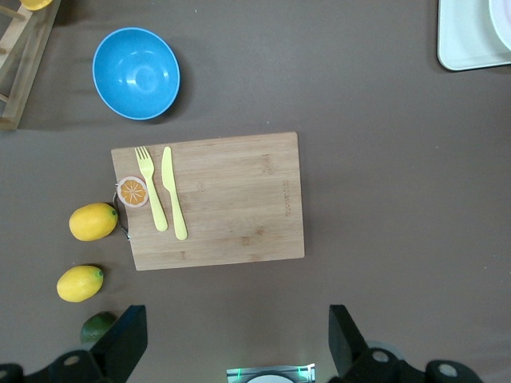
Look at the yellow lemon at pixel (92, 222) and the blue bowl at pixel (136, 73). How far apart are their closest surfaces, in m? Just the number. 0.16
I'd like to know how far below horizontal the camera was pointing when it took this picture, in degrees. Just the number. 76
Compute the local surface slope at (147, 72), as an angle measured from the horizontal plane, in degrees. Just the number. 5
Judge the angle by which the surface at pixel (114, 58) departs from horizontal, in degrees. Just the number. 48
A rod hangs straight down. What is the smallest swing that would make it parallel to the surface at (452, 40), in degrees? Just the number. 90
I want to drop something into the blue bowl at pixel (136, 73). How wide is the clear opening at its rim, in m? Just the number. 0.12
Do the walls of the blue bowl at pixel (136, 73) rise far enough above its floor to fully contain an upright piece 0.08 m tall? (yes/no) no
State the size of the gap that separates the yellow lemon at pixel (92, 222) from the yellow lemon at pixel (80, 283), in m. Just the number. 0.07
